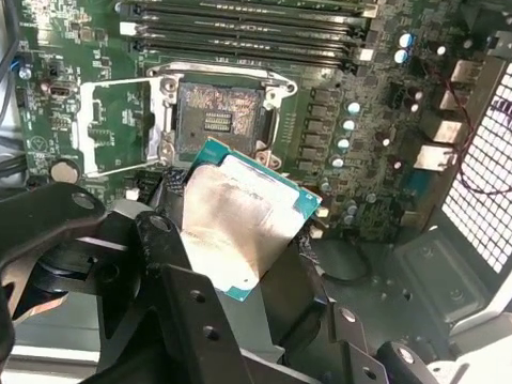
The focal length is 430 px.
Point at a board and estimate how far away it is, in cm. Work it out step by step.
Location: (346, 125)
Opposite edges: (21, 119), (420, 119)
Apparent size = 420 - 21 = 399 px
True size ≈ 28.6 cm
Distance from the camera = focal length × true size / apparent size = 430 × 28.6 / 399 = 30.8 cm
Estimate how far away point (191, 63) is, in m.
0.281
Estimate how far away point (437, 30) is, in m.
0.266
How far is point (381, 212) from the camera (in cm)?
34.5
